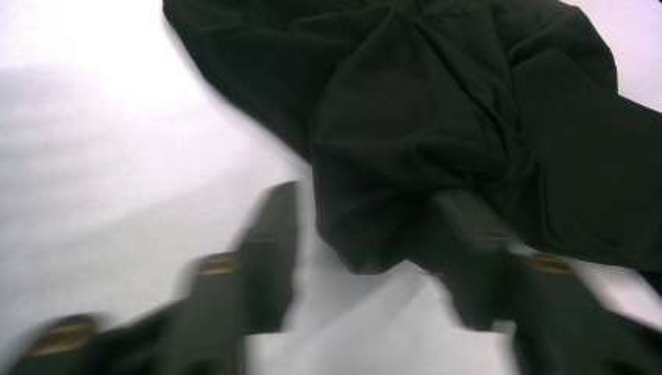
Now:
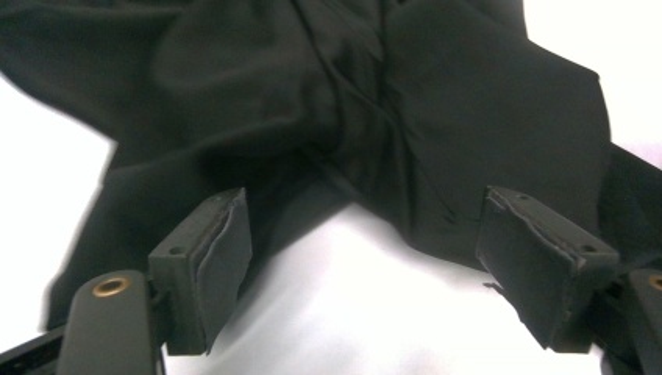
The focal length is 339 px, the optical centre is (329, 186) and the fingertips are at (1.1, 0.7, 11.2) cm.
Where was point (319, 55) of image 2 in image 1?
[476, 100]
